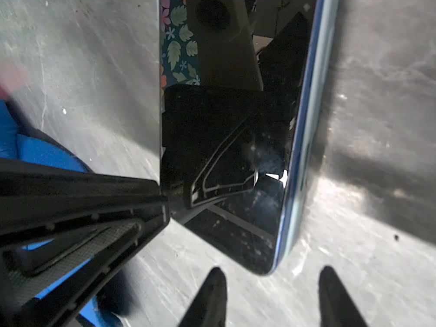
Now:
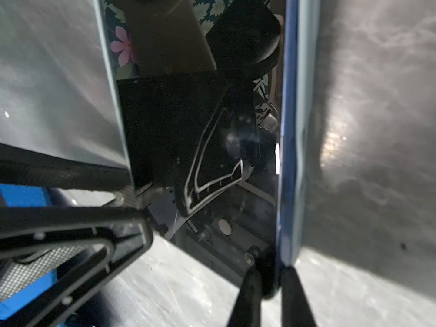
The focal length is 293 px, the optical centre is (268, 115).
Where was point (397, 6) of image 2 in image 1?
[396, 52]
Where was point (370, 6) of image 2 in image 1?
[376, 50]
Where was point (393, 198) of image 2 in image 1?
[389, 197]
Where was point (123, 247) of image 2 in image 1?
moved
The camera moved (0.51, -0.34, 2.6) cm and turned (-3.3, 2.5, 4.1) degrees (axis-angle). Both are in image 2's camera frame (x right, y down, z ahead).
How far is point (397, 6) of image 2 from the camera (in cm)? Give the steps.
Same point in image 1: (396, 52)
Lens distortion: small, but non-square pixels can throw off triangulation
Depth: about 6.7 cm
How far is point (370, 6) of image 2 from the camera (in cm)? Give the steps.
Same point in image 1: (376, 50)
Lens distortion: small, but non-square pixels can throw off triangulation
Depth: about 7.0 cm
